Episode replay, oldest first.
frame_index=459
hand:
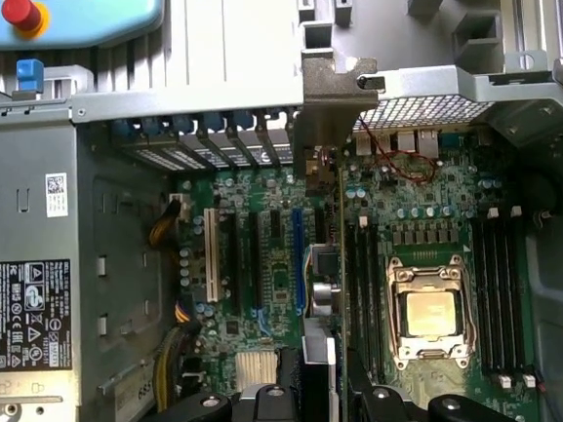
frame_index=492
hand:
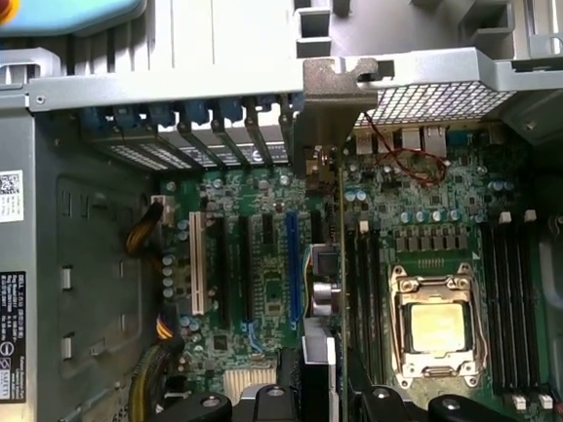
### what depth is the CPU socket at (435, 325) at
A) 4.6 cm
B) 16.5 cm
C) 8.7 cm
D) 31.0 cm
D

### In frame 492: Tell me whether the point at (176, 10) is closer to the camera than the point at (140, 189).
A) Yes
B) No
B

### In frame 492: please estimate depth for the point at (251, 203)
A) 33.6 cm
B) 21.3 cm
A

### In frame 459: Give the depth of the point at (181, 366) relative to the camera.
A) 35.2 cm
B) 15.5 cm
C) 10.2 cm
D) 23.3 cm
A

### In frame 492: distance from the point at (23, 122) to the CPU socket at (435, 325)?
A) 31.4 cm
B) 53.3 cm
A

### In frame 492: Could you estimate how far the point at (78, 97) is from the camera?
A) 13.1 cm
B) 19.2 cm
B

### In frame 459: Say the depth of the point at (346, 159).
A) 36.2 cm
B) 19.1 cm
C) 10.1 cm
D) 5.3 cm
A

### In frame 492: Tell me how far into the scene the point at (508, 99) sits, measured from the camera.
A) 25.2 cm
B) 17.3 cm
A

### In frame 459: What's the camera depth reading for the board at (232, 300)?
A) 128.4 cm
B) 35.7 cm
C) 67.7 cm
B

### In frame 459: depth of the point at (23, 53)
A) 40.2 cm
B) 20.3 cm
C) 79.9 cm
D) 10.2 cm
A

